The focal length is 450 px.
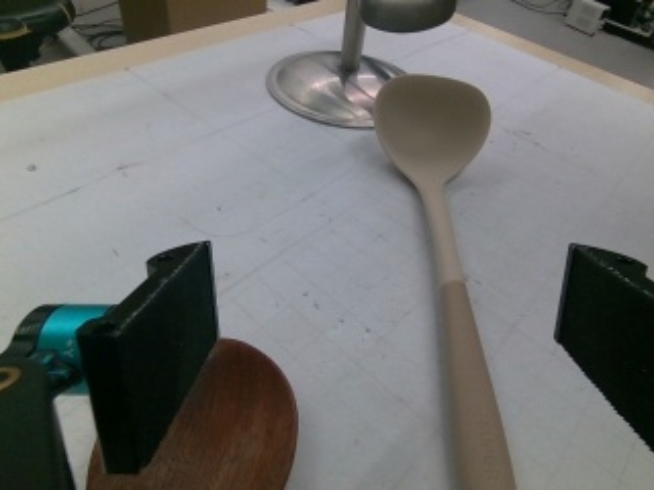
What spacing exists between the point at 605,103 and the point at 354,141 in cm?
30.0

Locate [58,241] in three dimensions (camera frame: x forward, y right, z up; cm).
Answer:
(25.3, -15.1, 0.2)

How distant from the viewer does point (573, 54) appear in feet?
6.786

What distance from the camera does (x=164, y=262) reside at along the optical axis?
0.088 metres

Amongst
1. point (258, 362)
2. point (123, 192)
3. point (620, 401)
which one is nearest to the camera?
point (620, 401)

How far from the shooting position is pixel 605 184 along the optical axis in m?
0.348

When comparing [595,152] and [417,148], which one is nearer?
[417,148]

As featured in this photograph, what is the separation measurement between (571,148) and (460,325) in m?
0.257

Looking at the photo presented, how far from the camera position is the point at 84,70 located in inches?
15.37

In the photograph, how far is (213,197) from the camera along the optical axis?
29.2 cm

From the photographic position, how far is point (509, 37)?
56.9cm

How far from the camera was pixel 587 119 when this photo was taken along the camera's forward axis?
0.426 meters

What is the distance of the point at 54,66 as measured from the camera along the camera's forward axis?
0.388m

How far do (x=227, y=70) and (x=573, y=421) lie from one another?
38.7 centimetres

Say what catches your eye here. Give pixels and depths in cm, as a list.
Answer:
- brown spoon [236,437]: 17.7 cm
- beige spoon [440,205]: 28.7 cm

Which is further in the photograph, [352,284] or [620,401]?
[352,284]

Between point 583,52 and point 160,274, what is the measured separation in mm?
2585

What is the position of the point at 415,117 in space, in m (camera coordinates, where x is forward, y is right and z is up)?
(0.322, 0.065, 0.094)
